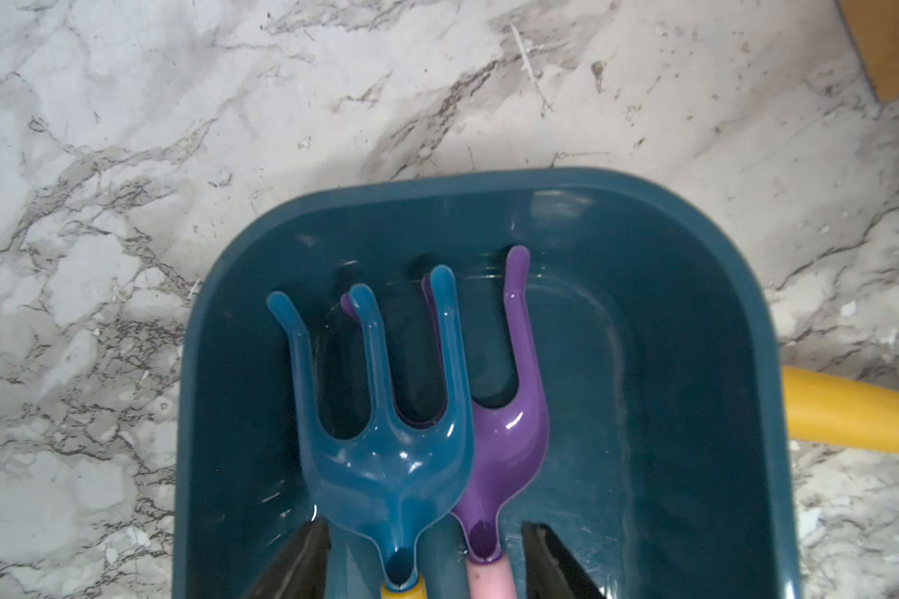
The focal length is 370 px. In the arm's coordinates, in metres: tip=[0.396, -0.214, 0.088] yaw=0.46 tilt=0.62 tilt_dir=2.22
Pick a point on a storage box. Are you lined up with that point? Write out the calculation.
Storage box: pixel (684, 316)
Where the gripper would land if lowered straight down: (432, 505)
Error right in the image ~ 0.078 m
Error up in the image ~ 0.056 m
Image right, in the arm's axes = (cos(yaw), sin(yaw)) = (cos(0.46), sin(0.46)) = (0.896, 0.444)
Image up, in the arm's axes = (-sin(yaw), cos(yaw)) = (-0.444, 0.896)
Move = error right * image right + error up * image up = 0.078 * (0.896, 0.444) + 0.056 * (-0.444, 0.896) = (0.045, 0.085) m
New position = tip + move = (0.396, -0.214) + (0.045, 0.085) = (0.441, -0.129) m
Distance to move = sqrt(0.045**2 + 0.085**2) = 0.096 m
Lined up (within 0.02 m)? 0.096 >= 0.02, so no
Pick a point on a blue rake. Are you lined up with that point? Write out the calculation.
Blue rake: pixel (391, 451)
Where the gripper would land if lowered straight down: (432, 505)
Error right in the image ~ -0.013 m
Error up in the image ~ 0.016 m
Image right, in the arm's axes = (cos(yaw), sin(yaw)) = (cos(0.46), sin(0.46)) = (0.896, 0.444)
Image up, in the arm's axes = (-sin(yaw), cos(yaw)) = (-0.444, 0.896)
Move = error right * image right + error up * image up = -0.013 * (0.896, 0.444) + 0.016 * (-0.444, 0.896) = (-0.019, 0.009) m
New position = tip + move = (0.396, -0.214) + (-0.019, 0.009) = (0.377, -0.205) m
Distance to move = sqrt((-0.019)**2 + 0.009**2) = 0.021 m
Lined up (within 0.02 m)? 0.021 >= 0.02, so no
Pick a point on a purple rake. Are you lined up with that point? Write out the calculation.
Purple rake: pixel (513, 434)
Where the gripper would land if lowered straight down: (432, 505)
Error right in the image ~ 0.030 m
Error up in the image ~ 0.020 m
Image right, in the arm's axes = (cos(yaw), sin(yaw)) = (cos(0.46), sin(0.46)) = (0.896, 0.444)
Image up, in the arm's axes = (-sin(yaw), cos(yaw)) = (-0.444, 0.896)
Move = error right * image right + error up * image up = 0.030 * (0.896, 0.444) + 0.020 * (-0.444, 0.896) = (0.018, 0.031) m
New position = tip + move = (0.396, -0.214) + (0.018, 0.031) = (0.414, -0.183) m
Distance to move = sqrt(0.018**2 + 0.031**2) = 0.036 m
Lined up (within 0.02 m)? 0.036 >= 0.02, so no
